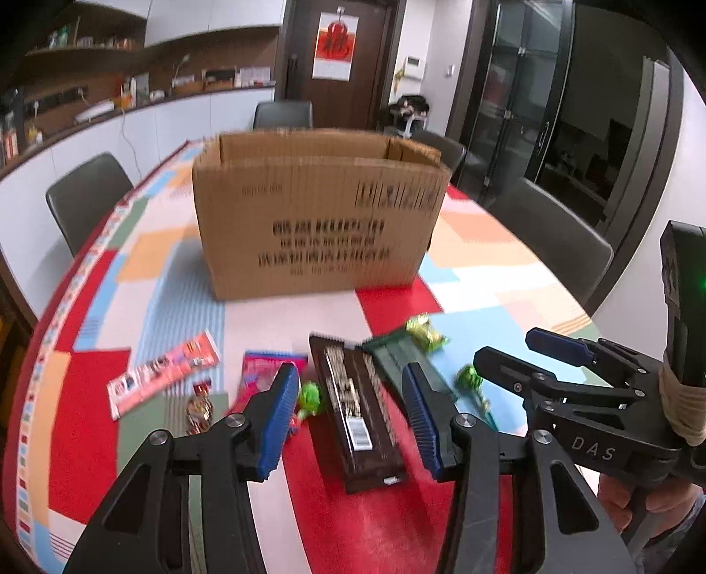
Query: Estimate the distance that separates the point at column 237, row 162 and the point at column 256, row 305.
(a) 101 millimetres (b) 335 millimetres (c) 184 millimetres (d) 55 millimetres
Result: (c) 184 millimetres
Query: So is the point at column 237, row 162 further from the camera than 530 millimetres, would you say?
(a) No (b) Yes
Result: (a) No
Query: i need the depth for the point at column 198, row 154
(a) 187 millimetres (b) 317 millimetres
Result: (a) 187 millimetres
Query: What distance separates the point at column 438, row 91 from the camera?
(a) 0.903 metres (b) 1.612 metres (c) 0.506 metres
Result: (b) 1.612 metres
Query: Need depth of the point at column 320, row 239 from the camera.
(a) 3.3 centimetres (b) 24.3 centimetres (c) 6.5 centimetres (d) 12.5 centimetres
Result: (b) 24.3 centimetres
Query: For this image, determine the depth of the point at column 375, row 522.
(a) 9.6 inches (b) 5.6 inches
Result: (b) 5.6 inches
